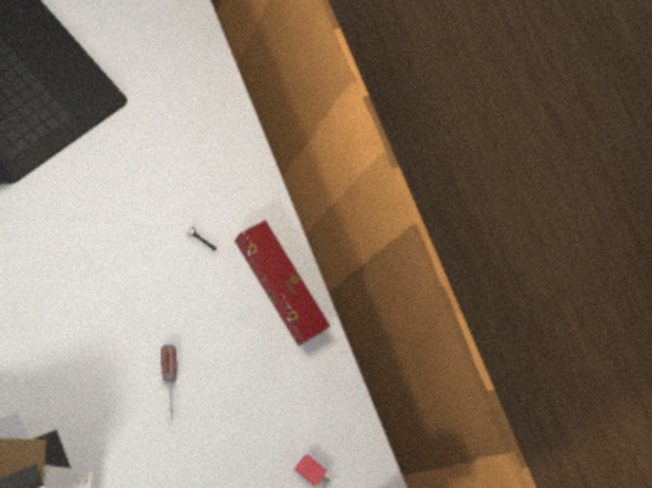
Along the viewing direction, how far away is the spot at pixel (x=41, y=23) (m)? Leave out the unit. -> 1.45
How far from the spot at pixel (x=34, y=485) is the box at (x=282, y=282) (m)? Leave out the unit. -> 0.48
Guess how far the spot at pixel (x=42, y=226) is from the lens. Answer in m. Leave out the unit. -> 1.37
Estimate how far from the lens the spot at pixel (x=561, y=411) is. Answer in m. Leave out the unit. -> 2.32
